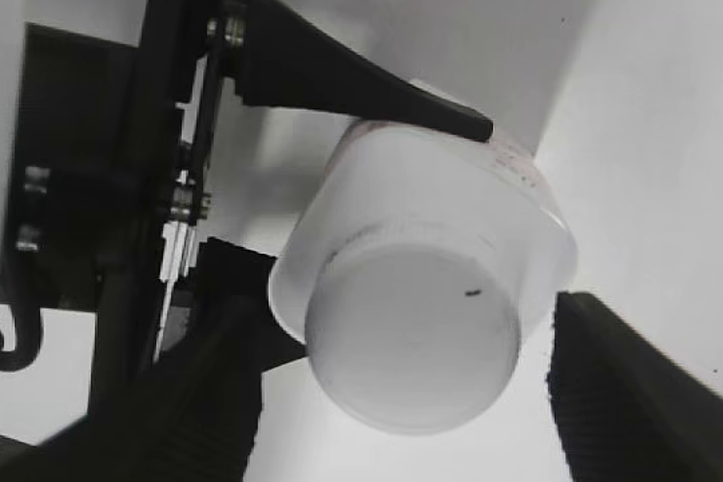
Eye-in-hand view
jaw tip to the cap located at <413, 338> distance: 0.010 meters
